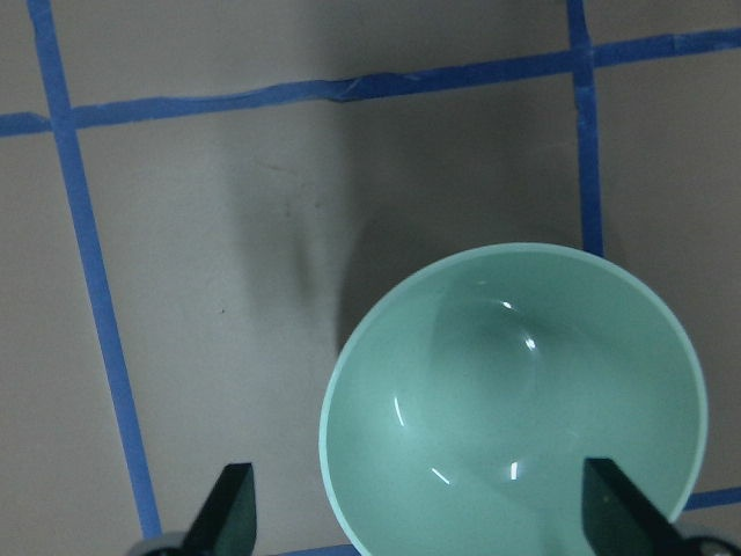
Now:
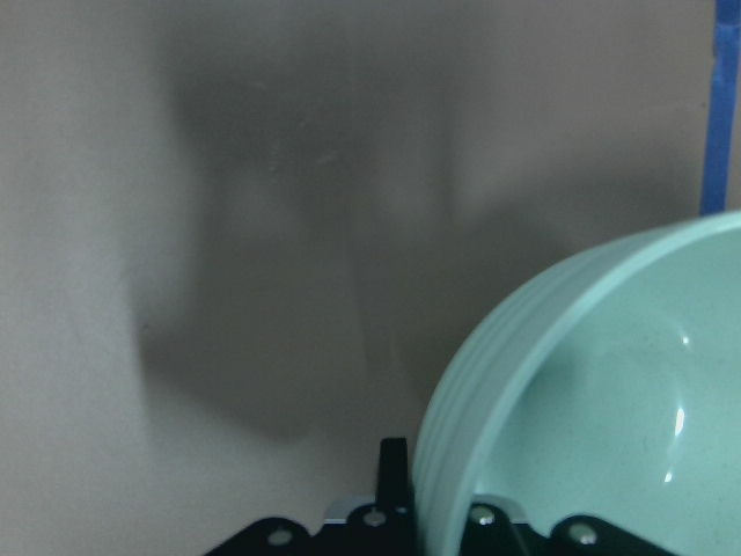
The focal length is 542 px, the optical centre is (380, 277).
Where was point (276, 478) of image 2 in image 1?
[308, 394]
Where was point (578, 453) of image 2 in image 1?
[508, 376]
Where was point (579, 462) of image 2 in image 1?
[510, 383]
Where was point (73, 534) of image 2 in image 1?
[189, 426]
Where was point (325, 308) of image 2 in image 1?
[331, 283]
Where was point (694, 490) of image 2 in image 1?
[593, 402]
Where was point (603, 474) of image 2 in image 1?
[528, 391]
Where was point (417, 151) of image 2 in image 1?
[382, 178]
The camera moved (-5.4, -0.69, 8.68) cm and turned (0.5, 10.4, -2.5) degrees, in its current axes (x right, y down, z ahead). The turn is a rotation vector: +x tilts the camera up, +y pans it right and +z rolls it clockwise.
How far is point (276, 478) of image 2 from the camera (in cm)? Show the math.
In image 1: (308, 394)
Lens distortion: small
Without the rotation = (308, 394) rotated by (-0.5, -10.4, 2.5) degrees = (199, 399)
Disparity in y = 399 − 478 = -79 px
Pixels from centre = 399 − 277 = 122 px
Depth = (focal length × move down − pixels from centre × move ahead) / disparity = (542 × (-0.69) − 122 × 8.68) / (-79) = (-373.98 − 1058.96) / (-79) = -1432.94 / (-79) = 18.1 cm
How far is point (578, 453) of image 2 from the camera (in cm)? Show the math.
In image 1: (508, 376)
Lens distortion: small
Without the rotation = (508, 376) rotated by (-0.5, -10.4, 2.5) degrees = (403, 382)
Disparity in x = 403 − 578 = -175 px
Pixels from centre = 403 − 380 = 23 px
Depth = (focal length × move right − pixels from centre × move ahead) / disparity = (542 × (-5.4) − 23 × 8.68) / (-175) = (-2926.8 − 199.64) / (-175) = -3126.44 / (-175) = 17.9 cm
